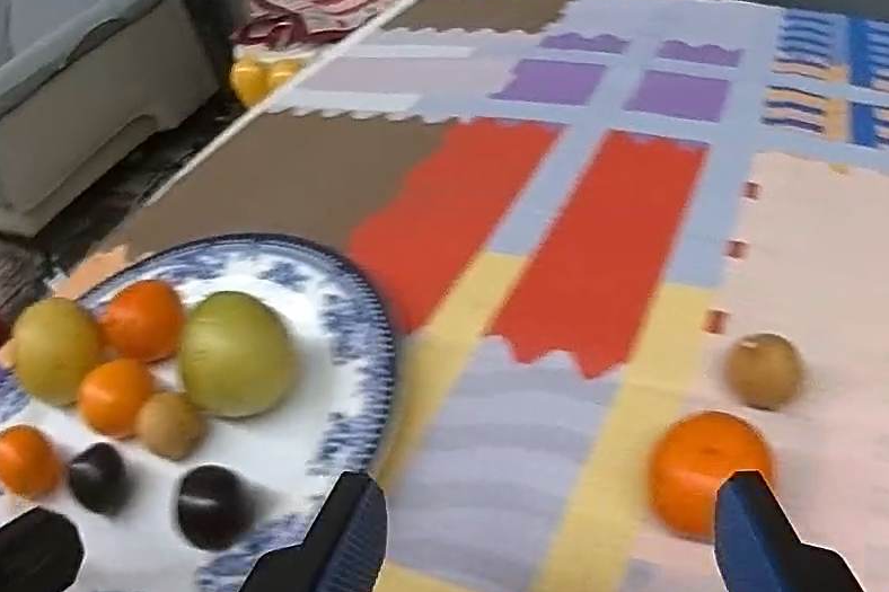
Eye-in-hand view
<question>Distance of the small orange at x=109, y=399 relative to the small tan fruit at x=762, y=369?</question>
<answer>Going straight from the small tan fruit at x=762, y=369 to the small orange at x=109, y=399 covers 24.7 centimetres.</answer>
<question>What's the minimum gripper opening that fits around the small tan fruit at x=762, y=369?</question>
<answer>The small tan fruit at x=762, y=369 measures 2.6 centimetres across.</answer>
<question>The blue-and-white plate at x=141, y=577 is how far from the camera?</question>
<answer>The camera sees the blue-and-white plate at x=141, y=577 at a depth of 19.7 centimetres.</answer>
